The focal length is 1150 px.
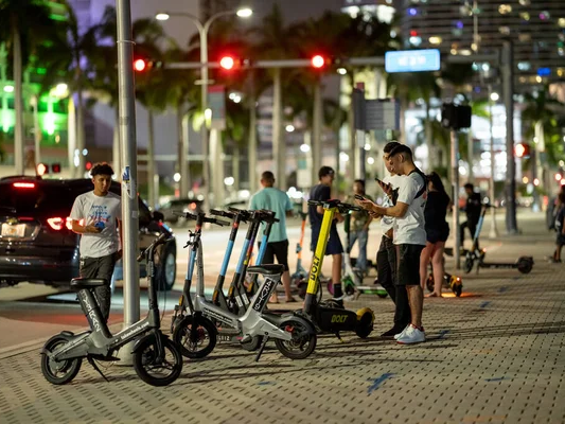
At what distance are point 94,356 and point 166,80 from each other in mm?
65665

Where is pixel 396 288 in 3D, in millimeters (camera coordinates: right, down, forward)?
(1167, 783, 11677)

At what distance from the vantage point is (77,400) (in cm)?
871

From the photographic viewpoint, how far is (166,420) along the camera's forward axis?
7875 mm

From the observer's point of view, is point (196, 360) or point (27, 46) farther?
point (27, 46)

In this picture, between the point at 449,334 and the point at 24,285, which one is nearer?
the point at 449,334

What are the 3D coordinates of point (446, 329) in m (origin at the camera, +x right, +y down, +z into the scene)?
(1.78, 1.27, 12.37)

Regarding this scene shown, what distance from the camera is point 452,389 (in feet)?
28.5

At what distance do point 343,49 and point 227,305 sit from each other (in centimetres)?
6379

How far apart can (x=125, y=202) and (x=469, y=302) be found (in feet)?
21.4

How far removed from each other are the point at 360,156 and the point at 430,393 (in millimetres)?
12238

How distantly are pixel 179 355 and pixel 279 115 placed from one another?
218 ft

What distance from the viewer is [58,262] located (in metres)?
15.3

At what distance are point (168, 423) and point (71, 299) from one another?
966 centimetres

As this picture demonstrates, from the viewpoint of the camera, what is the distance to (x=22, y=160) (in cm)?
5324

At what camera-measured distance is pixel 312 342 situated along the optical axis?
33.6ft

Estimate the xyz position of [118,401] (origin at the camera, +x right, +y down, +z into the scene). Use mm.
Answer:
(-1234, 1422, 8630)

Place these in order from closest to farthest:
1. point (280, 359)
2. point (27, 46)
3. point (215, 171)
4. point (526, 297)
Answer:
1. point (280, 359)
2. point (526, 297)
3. point (27, 46)
4. point (215, 171)

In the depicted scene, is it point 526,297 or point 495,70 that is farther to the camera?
point 495,70

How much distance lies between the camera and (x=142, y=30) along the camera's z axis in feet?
223

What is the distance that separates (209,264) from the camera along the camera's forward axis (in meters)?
24.6

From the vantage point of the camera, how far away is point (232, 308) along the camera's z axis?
11068 millimetres

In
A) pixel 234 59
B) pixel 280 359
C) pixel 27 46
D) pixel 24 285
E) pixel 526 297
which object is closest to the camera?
pixel 280 359
